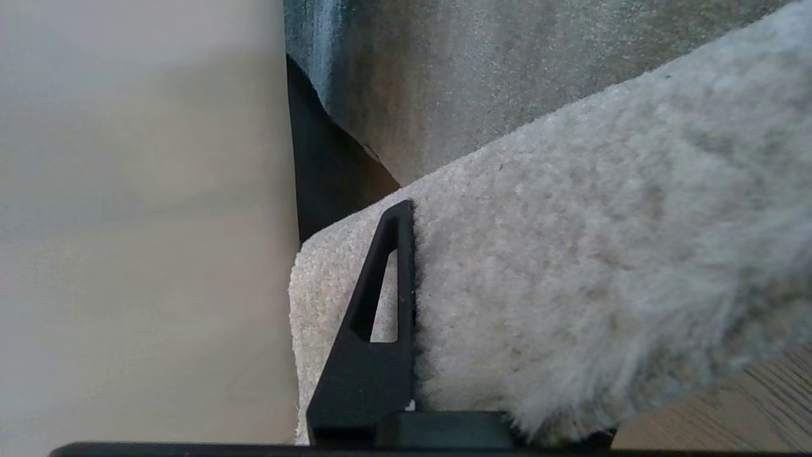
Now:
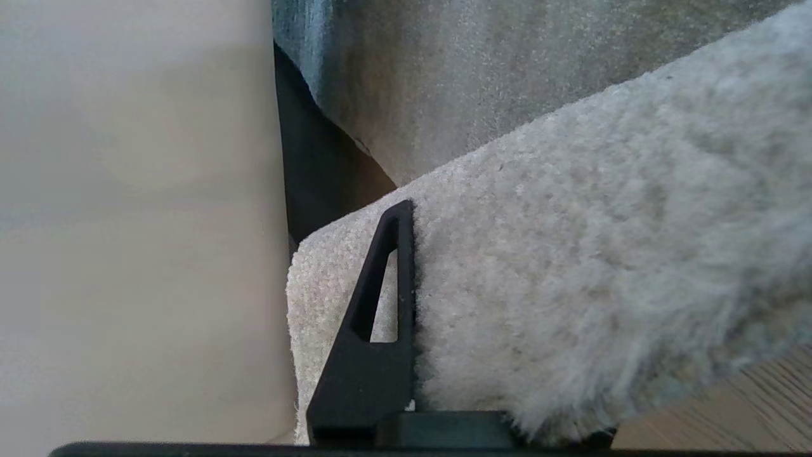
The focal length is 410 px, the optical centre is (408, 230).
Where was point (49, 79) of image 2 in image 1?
[72, 95]
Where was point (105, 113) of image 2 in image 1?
[124, 127]
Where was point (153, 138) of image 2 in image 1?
[170, 149]
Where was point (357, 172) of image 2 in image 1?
[365, 177]
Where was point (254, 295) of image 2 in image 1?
[265, 301]
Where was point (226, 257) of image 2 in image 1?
[239, 264]
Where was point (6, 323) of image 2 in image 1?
[27, 331]
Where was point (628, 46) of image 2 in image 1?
[638, 56]
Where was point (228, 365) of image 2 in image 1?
[239, 371]
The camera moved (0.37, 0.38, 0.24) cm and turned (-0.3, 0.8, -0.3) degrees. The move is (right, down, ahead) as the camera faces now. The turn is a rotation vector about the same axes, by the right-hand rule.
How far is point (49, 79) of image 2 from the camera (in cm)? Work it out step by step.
Match in image 1: (72, 95)
Lens distortion: small
Corrected for the turn = (72, 95) rotated by (0.3, -0.8, 0.3) degrees = (62, 89)
Parallax in x = 62 - 49 = 13 px
Pixels from centre = 62 - 408 = -346 px
Depth = (focal length · move right - pixels from centre · move ahead) / parallax = (410 · 0.37 - (-346) · 0.24) / 13 = (151.7 - (-83.04)) / 13 = 234.74 / 13 = 18.1 cm
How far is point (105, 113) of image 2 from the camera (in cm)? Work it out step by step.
Match in image 1: (124, 127)
Lens distortion: small
Corrected for the turn = (124, 127) rotated by (0.3, -0.8, 0.3) degrees = (116, 122)
Parallax in x = 116 - 105 = 11 px
Pixels from centre = 116 - 408 = -292 px
Depth = (focal length · move right - pixels from centre · move ahead) / parallax = (410 · 0.37 - (-292) · 0.24) / 11 = (151.7 - (-70.08)) / 11 = 221.78 / 11 = 20.2 cm
